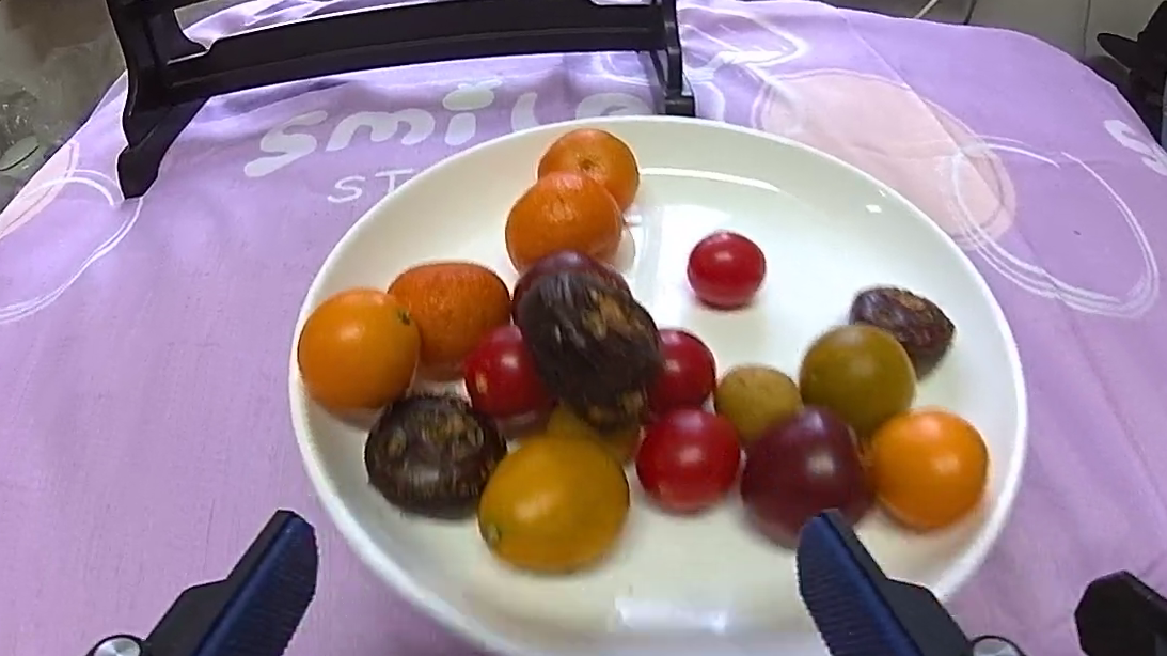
Compared with the red tomato at (692, 453), which side edge of the frame is the dark brown wrinkled fruit at (431, 453) closer to, right or left?
A: right
B: left
B
If a crop box centered on the dark brown wrinkled fruit at (431, 453) were slid until it was centered on the red tomato at (692, 453), would it slide right or left?
A: right
B: left
A
